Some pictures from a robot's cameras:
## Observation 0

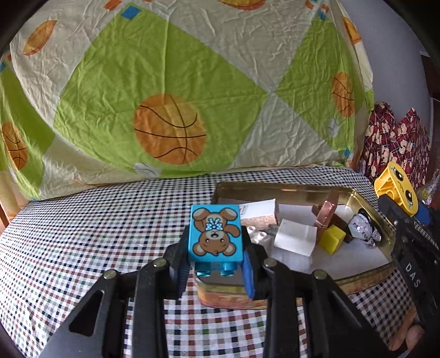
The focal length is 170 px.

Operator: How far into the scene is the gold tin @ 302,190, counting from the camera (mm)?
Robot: 283 millimetres
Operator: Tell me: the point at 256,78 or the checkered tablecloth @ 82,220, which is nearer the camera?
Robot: the checkered tablecloth @ 82,220
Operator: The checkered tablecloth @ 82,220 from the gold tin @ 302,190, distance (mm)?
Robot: 443 millimetres
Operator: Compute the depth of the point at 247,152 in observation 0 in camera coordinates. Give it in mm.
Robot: 403 millimetres
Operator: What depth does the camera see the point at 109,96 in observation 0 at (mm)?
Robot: 263 millimetres
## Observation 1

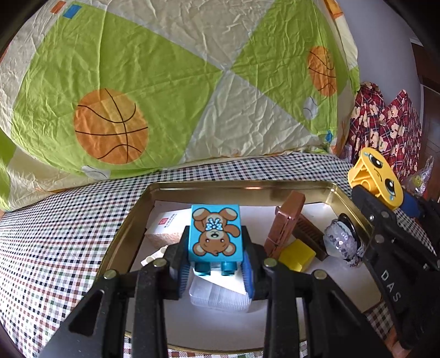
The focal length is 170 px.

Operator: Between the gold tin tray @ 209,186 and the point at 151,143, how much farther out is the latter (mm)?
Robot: 71 millimetres
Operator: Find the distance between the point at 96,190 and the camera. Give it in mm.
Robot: 312 millimetres
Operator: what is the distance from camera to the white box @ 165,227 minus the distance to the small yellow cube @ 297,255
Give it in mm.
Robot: 33 millimetres
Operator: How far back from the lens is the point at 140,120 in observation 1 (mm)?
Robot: 276 millimetres
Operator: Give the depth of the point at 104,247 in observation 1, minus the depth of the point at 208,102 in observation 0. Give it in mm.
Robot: -136 millimetres
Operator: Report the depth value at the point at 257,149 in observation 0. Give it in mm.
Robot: 405 millimetres
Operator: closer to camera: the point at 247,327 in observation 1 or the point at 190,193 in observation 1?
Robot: the point at 247,327 in observation 1
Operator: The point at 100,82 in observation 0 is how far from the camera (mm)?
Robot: 241 millimetres
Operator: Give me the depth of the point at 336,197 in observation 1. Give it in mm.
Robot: 213 millimetres
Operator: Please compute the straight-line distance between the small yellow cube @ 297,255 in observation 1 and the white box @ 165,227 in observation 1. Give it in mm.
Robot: 139 millimetres
